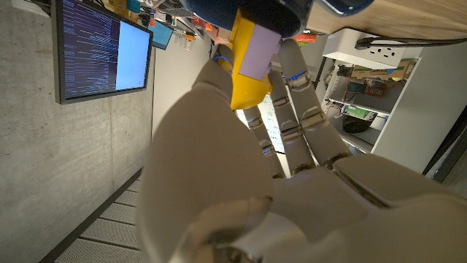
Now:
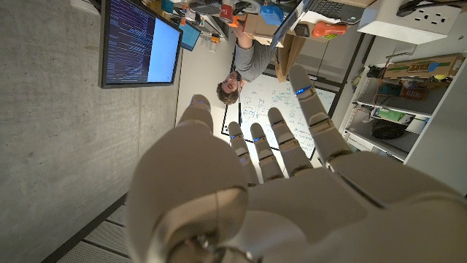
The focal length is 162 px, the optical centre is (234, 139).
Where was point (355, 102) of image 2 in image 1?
[327, 99]
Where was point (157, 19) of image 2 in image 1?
[122, 22]
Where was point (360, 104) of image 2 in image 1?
[331, 101]
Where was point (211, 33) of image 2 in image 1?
[185, 31]
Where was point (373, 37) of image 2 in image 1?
hidden
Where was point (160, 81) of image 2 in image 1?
[131, 87]
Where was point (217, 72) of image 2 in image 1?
[194, 71]
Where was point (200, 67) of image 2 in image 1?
[175, 66]
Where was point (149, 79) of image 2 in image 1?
[117, 87]
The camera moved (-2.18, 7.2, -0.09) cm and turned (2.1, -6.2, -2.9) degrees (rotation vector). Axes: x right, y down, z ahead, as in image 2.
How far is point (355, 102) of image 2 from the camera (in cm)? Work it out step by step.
In image 1: (327, 99)
Lens distortion: small
With the camera's turn undone = (327, 99) rotated by (-2.1, 6.2, 2.9) degrees = (353, 108)
Parallax in y = 108 − 102 = 6 px, too small to triangulate
Estimated depth ≈ 175.7 cm
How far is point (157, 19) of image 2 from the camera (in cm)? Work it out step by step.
In image 1: (122, 22)
Lens distortion: small, but non-square pixels can throw off triangulation
Estimated depth ≈ 89.6 cm
